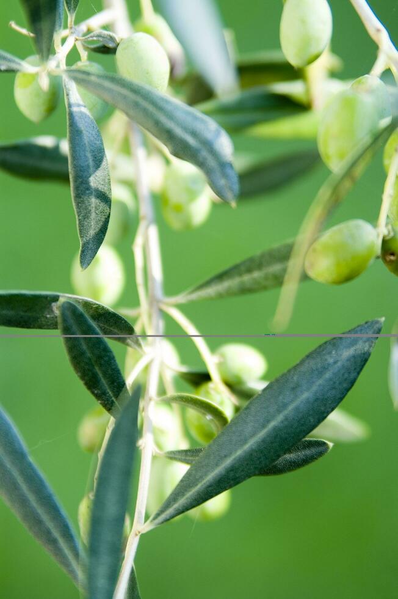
[INFO] max dimension of the olive leaf @ (274, 420): 7.1 centimeters
[INFO] the olive leaf @ (274, 420)_width: 1.4 centimeters
[INFO] distance from camera to the unripe green olive @ (345, 126): 23.0 centimeters
